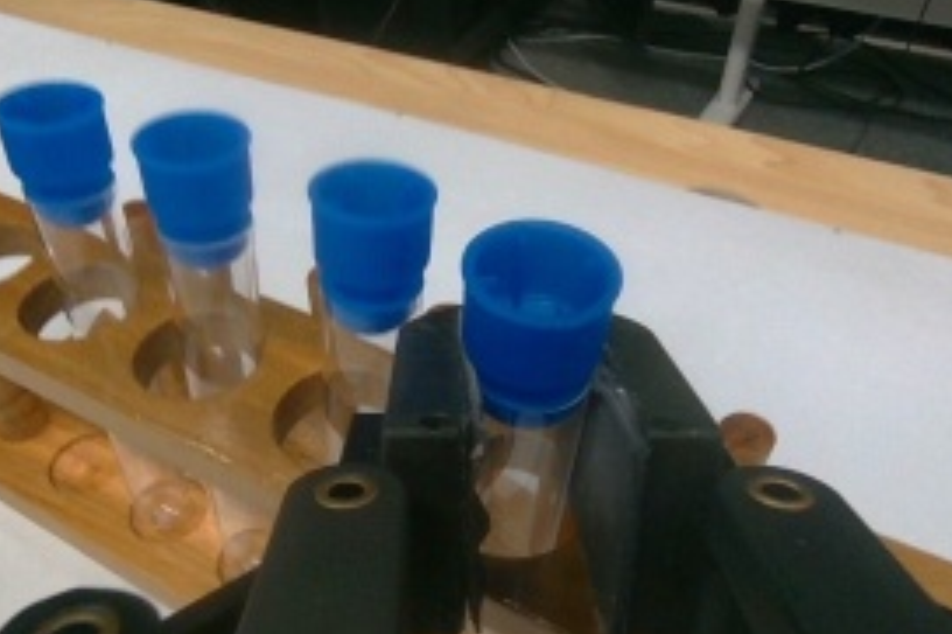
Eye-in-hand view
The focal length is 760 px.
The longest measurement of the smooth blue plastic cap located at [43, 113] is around 2 centimetres.
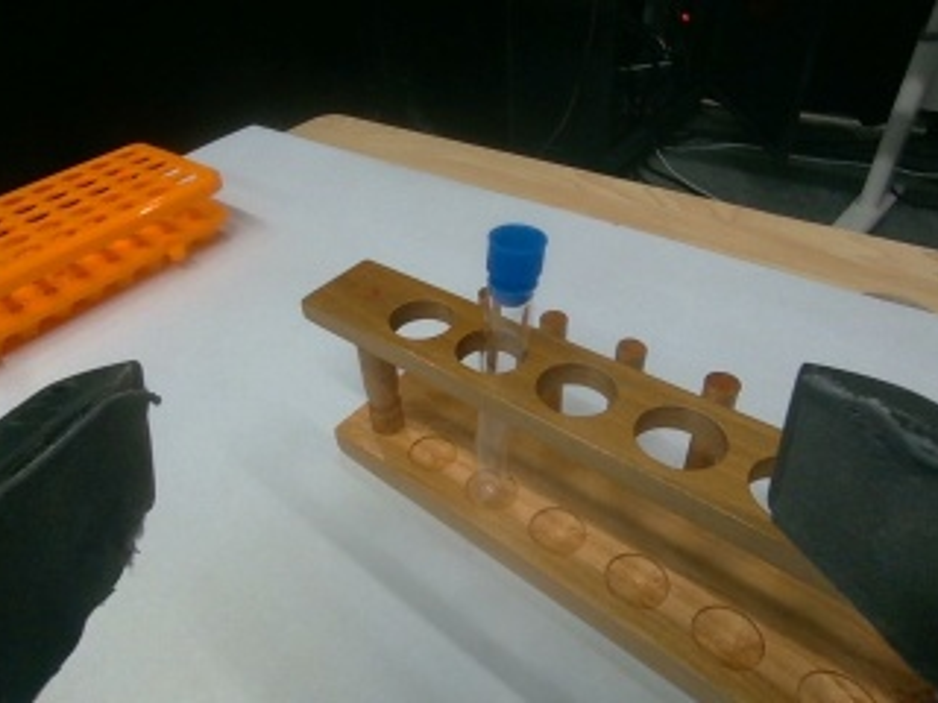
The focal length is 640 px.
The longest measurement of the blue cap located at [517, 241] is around 2 centimetres.
